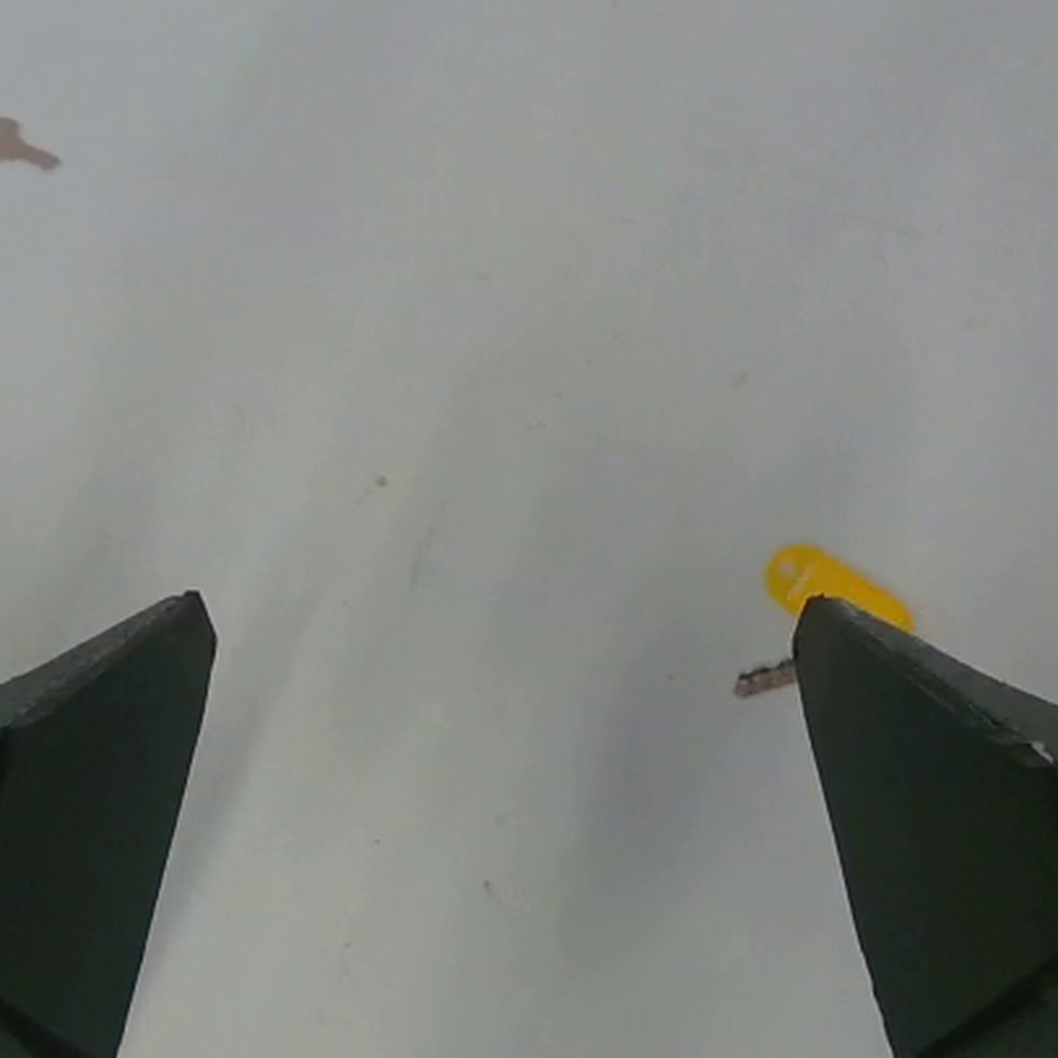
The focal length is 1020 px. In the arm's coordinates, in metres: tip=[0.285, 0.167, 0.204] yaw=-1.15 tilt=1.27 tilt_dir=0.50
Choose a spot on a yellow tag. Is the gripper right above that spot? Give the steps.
Yellow tag: pixel (801, 573)
Spot straight below the gripper: (666, 763)
Offset right in the image ≈ 0.047 m
Offset up in the image ≈ 0.057 m
Image right, in the arm's axes = (cos(yaw), sin(yaw)) = (cos(-1.15), sin(-1.15)) = (0.408, -0.913)
Image up, in the arm's axes = (-sin(yaw), cos(yaw)) = (0.913, 0.408)
Move = offset right · image right + offset up · image up = 0.047 · (0.408, -0.913) + 0.057 · (0.913, 0.408) = (0.071, -0.020) m
New position = tip + move = (0.285, 0.167) + (0.071, -0.020) = (0.356, 0.147) m
Length of the move = √(0.071² + (-0.020)²) = 0.074 m
Lined up (within 0.02 m)? 0.074 ≥ 0.02, so no
